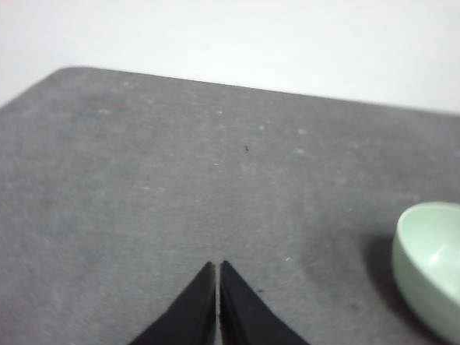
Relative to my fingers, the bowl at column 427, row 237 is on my right.
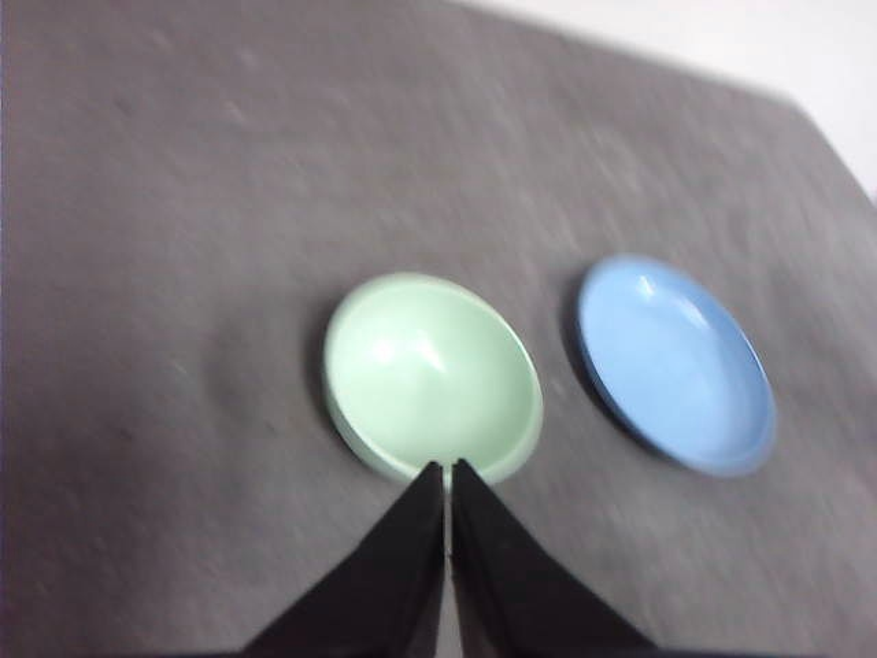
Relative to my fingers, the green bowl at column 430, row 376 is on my left.
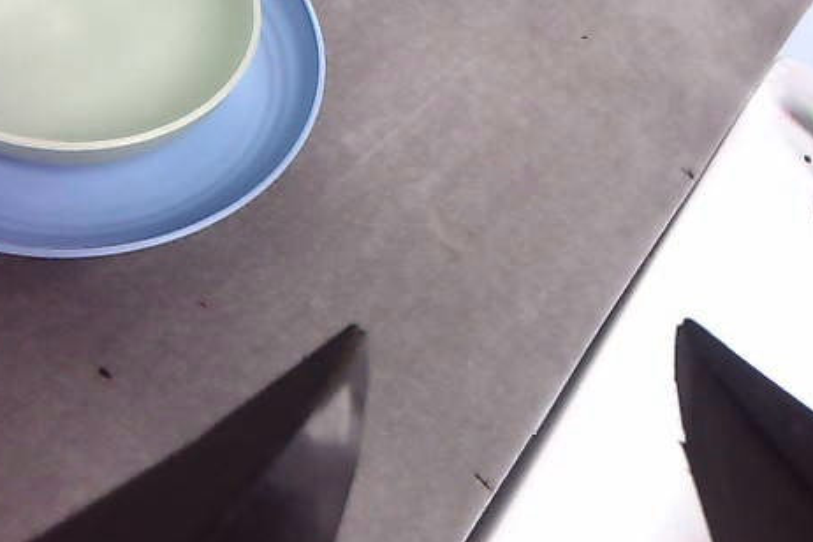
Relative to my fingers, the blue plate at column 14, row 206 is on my left.
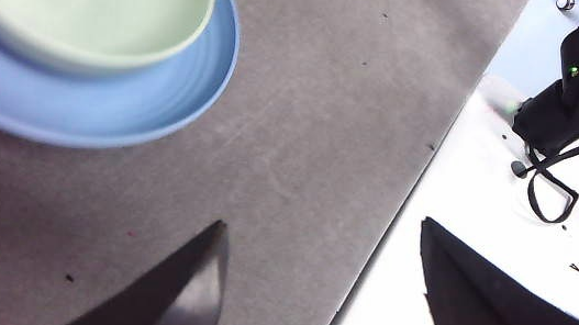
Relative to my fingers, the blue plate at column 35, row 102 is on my left.
